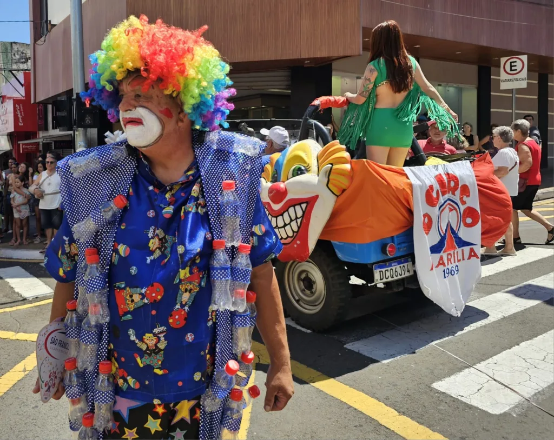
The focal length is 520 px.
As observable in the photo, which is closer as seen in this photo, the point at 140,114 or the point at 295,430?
the point at 140,114

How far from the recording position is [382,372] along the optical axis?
13.0 ft

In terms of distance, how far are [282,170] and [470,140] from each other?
30.8 feet

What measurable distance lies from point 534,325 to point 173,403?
4.22 m

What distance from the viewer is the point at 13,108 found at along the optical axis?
23.6 metres

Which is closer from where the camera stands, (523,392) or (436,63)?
(523,392)

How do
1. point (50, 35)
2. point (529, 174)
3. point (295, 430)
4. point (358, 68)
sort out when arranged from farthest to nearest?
point (50, 35)
point (358, 68)
point (529, 174)
point (295, 430)

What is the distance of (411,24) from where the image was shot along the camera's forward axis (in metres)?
13.4

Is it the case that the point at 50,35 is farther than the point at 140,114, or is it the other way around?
the point at 50,35

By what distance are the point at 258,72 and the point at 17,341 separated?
10.6 metres

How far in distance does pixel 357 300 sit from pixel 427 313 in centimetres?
78

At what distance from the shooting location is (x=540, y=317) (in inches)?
203

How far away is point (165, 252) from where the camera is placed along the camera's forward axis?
1.75 m

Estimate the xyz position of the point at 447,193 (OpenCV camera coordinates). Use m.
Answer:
(1.49, -0.23, 4.58)

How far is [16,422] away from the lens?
336cm

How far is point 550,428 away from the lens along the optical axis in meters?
3.19

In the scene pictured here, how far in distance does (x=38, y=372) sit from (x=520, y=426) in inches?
111

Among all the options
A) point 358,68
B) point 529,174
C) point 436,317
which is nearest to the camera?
point 436,317

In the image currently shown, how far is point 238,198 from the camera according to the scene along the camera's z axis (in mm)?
1818

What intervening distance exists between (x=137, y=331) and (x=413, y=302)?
4.42 meters

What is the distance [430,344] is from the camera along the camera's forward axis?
4512mm

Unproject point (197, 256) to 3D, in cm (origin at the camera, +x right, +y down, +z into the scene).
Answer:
(-27, 12, 175)

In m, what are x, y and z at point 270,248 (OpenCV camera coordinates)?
(-0.02, 0.11, 1.94)
